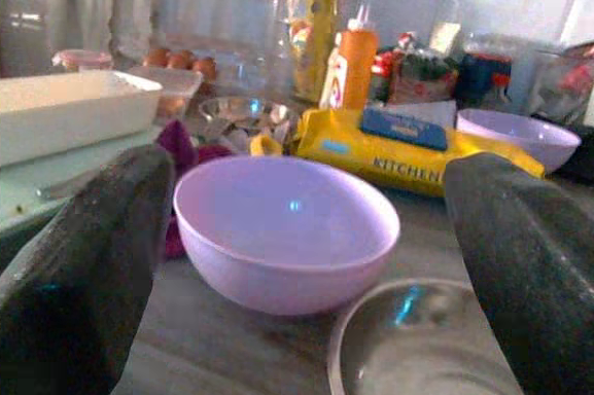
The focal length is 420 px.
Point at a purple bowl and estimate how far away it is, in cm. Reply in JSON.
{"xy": [290, 236], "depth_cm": 29.0}
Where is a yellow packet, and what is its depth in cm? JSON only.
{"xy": [329, 137], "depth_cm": 42.5}
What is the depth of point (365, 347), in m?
0.211
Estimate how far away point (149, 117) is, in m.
0.458
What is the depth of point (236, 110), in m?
0.588
